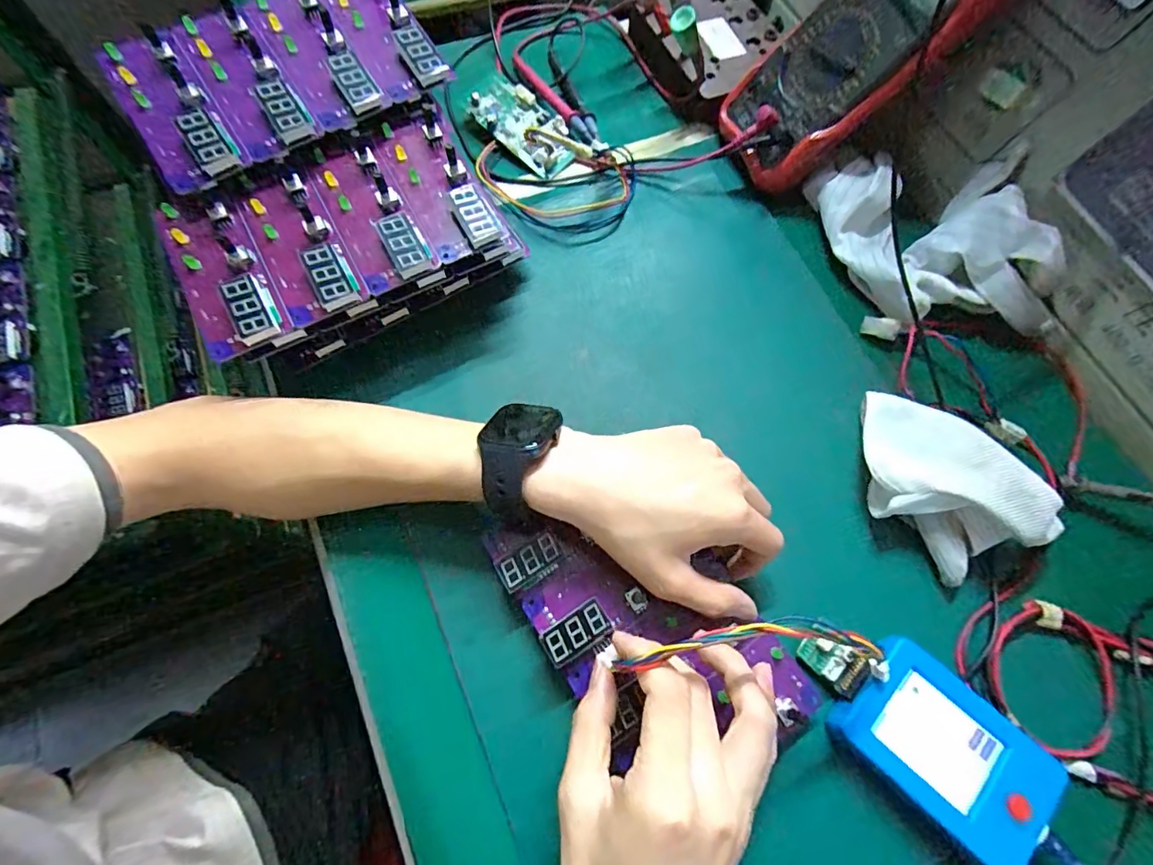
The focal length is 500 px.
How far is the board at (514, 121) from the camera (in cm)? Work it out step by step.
Endpoints: (481, 88), (569, 164)
True size: about 9.9 cm
Size in pixels = sqrt((569 - 481)^2 + (164 - 88)^2) = 116 px
Distance = focal length * true size / size in pixels = 500 * 9.9 / 116 = 42.7 cm
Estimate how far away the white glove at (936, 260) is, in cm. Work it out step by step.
Endpoints: (824, 233), (1061, 235)
True size: about 17.8 cm
Size in pixels = sqrt((1061 - 824)^2 + (235 - 233)^2) = 237 px
Distance = focal length * true size / size in pixels = 500 * 17.8 / 237 = 37.6 cm
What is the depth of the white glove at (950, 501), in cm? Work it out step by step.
Endpoints: (866, 391), (1029, 548)
True size: about 14.4 cm
Size in pixels = sqrt((1029 - 866)^2 + (548 - 391)^2) = 226 px
Distance = focal length * true size / size in pixels = 500 * 14.4 / 226 = 31.9 cm
